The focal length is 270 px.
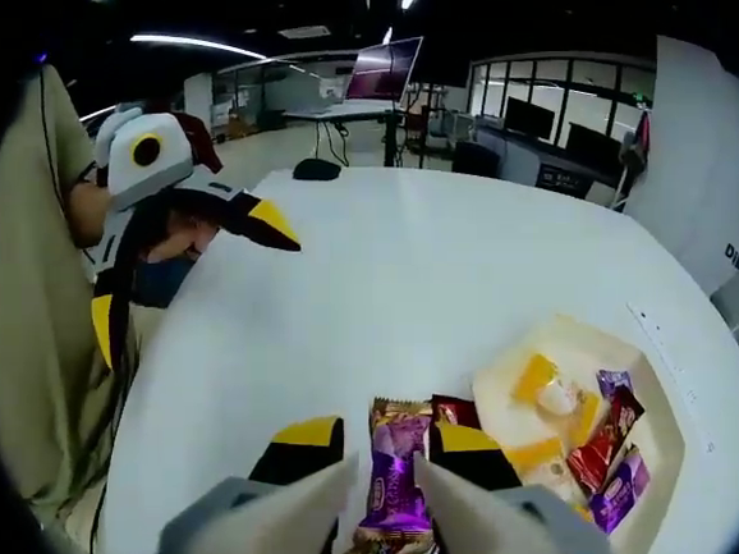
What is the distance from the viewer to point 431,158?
3.624m

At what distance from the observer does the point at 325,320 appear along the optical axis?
0.220 m

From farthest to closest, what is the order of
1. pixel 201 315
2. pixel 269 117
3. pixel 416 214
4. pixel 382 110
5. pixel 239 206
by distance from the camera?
pixel 269 117
pixel 382 110
pixel 416 214
pixel 201 315
pixel 239 206

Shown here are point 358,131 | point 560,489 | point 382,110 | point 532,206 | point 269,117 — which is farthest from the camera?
point 269,117

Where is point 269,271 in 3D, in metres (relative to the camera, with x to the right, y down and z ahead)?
(-0.106, -0.007, 0.271)

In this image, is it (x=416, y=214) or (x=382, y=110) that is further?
(x=382, y=110)

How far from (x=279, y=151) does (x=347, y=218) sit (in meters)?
4.109

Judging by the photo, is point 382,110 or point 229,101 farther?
point 229,101

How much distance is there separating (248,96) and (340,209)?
5.849 metres

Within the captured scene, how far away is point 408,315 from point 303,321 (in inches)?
3.49

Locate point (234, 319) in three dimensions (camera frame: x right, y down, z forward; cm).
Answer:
(-12.1, 3.6, 21.7)

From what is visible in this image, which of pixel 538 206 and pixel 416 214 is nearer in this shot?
pixel 416 214

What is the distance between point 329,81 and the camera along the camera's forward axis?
4207 mm

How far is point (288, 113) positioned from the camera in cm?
72.2

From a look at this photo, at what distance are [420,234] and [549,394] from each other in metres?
0.244

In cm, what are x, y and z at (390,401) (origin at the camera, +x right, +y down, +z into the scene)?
(1.2, 7.5, 15.2)

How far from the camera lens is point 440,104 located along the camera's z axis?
3897 mm

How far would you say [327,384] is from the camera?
6.80 inches

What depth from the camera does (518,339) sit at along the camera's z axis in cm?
20.5

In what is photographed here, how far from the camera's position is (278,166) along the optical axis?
311.6 cm

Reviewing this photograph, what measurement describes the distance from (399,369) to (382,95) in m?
0.778

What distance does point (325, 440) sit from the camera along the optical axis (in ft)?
0.251

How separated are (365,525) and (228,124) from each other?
248.18 inches
